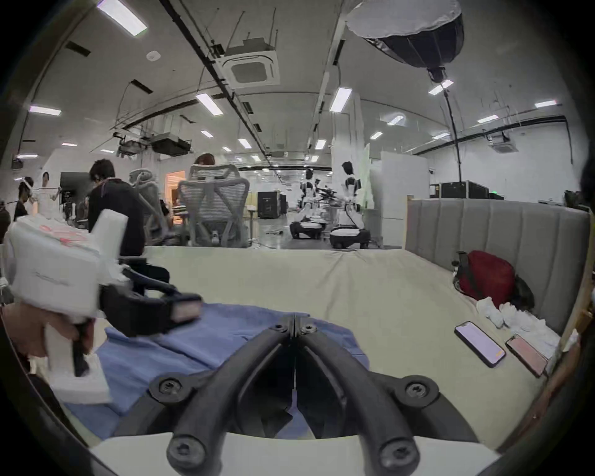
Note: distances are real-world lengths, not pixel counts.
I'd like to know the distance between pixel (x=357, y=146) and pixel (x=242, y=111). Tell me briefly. Straight-line distance, pixel (x=357, y=146) to pixel (x=242, y=111): 409.1 centimeters.
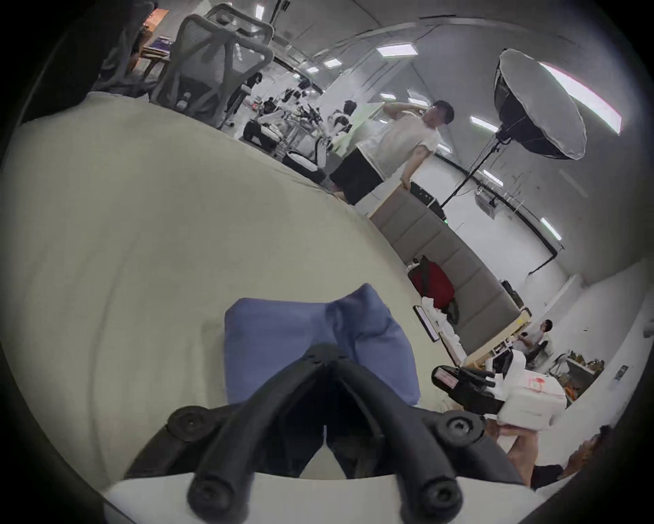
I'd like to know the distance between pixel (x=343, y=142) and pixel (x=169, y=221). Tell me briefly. Straight-line distance, pixel (x=343, y=142) to pixel (x=169, y=221): 375.6 centimeters.
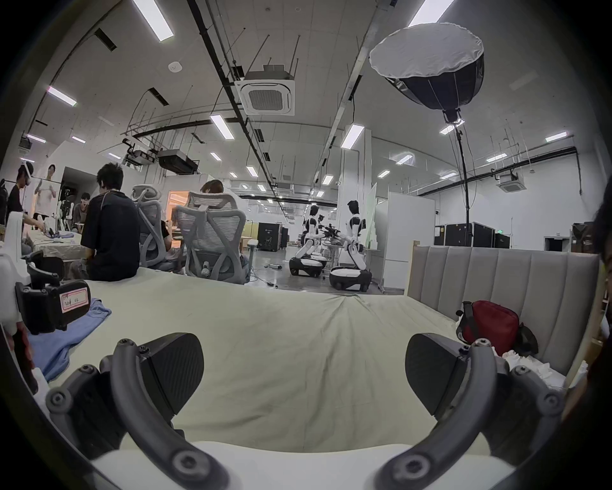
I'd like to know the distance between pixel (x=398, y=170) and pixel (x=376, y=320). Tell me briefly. Straight-line distance, pixel (x=398, y=170) to pixel (x=376, y=320): 766.4 centimeters.
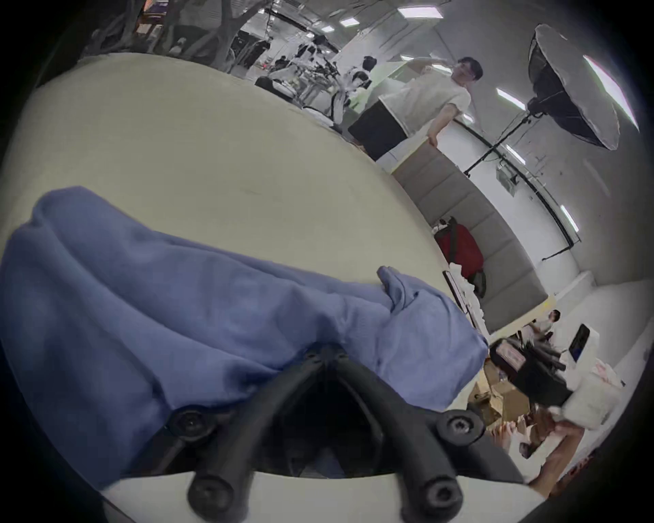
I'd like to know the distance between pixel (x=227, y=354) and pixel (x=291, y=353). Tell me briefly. Straight-line distance, pixel (x=227, y=354) to pixel (x=291, y=353): 3.3 centimeters.
